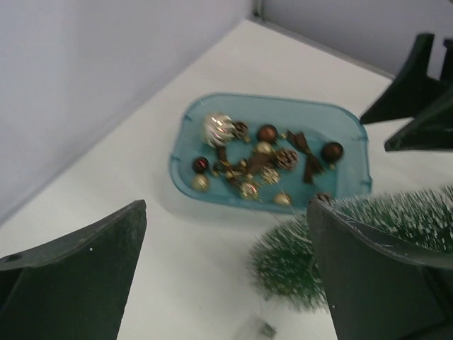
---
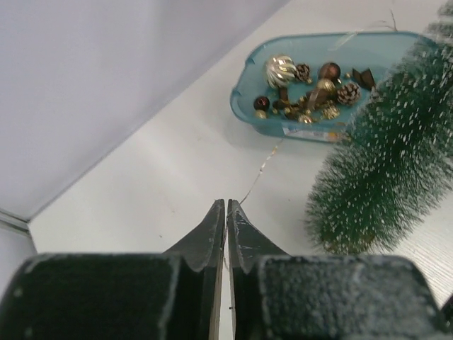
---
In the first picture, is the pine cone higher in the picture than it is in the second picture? no
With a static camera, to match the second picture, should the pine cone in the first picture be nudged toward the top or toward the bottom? toward the top
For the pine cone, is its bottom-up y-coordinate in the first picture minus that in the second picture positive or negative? negative
